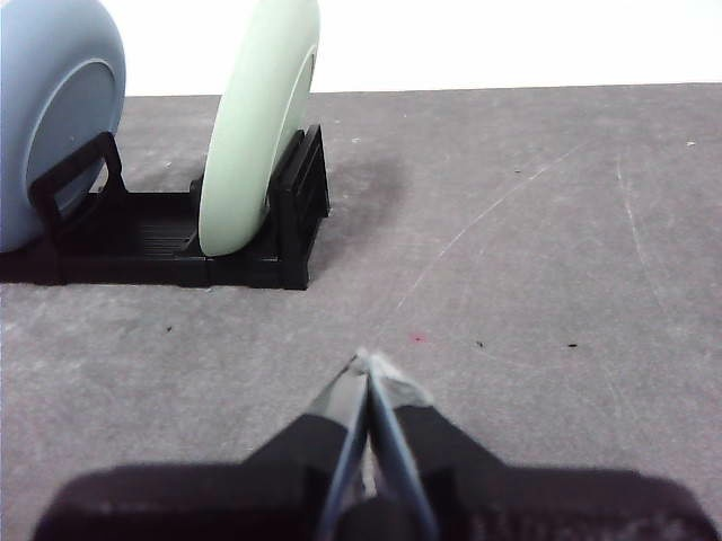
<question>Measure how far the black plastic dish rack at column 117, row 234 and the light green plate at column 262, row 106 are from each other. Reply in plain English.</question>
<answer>Around 22.3 cm, point to point.</answer>
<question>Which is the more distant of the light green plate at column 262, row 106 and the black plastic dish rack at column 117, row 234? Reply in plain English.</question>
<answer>That would be the black plastic dish rack.</answer>
